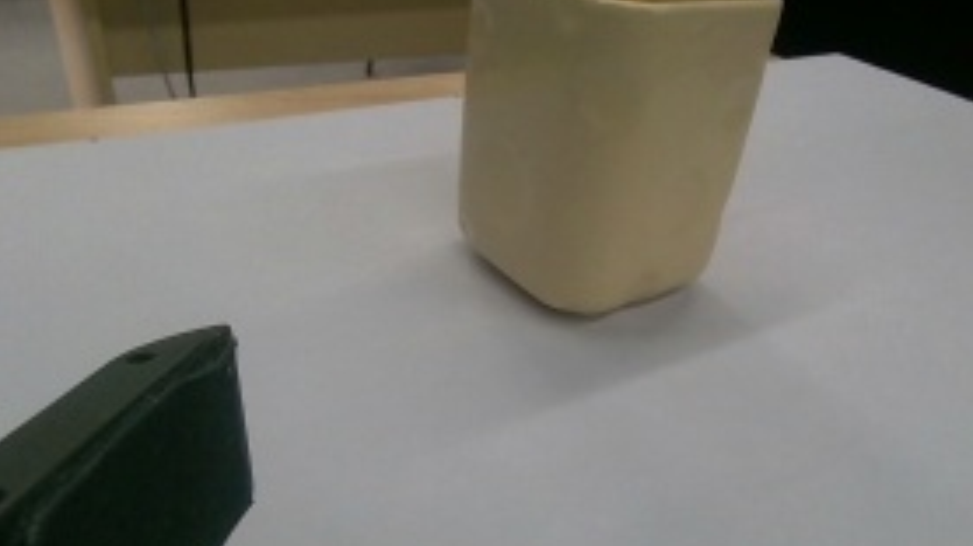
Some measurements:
Q1. How wide do my fingers need to spread to hold the cup (m)? Reply in plain English.
A1. My estimate is 0.097 meters.

Q2. What's the range from the camera to the cup (m)? Reply in plain English.
A2. I'd estimate 0.223 meters.

